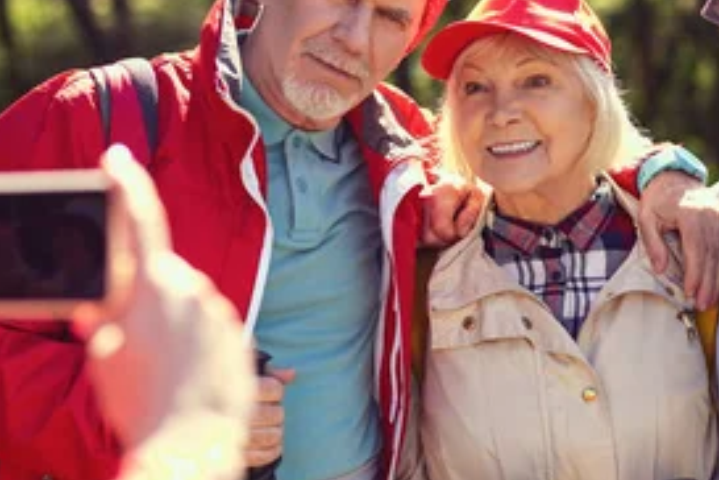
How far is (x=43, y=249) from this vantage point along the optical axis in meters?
1.65

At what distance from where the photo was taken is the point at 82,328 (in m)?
2.93

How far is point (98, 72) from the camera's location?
330cm

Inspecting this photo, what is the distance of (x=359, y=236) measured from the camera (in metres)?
3.50

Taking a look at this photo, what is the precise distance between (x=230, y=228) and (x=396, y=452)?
60 cm

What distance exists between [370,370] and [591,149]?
0.69 metres

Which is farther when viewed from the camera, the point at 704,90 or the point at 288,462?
the point at 704,90

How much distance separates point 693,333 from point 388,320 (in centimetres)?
66

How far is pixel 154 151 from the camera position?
10.6 ft

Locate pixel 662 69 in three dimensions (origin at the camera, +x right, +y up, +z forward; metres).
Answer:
(2.86, 1.60, 14.32)

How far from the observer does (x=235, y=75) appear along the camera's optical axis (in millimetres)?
3297

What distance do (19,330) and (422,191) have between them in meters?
0.94

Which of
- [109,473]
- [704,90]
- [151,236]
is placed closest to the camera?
[151,236]

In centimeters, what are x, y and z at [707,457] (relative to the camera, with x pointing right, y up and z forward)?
(75, -47, 330)

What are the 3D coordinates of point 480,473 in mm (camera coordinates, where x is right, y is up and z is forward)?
(260, -498, 3306)

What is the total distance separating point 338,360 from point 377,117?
61 centimetres

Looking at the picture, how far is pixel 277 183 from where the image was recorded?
344 cm

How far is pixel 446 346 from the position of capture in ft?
10.7

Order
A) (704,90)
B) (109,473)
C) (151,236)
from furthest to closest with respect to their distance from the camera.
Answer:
1. (704,90)
2. (109,473)
3. (151,236)

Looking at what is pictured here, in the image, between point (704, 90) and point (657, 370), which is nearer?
point (657, 370)

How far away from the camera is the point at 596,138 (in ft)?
11.0

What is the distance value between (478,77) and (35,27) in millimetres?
20619
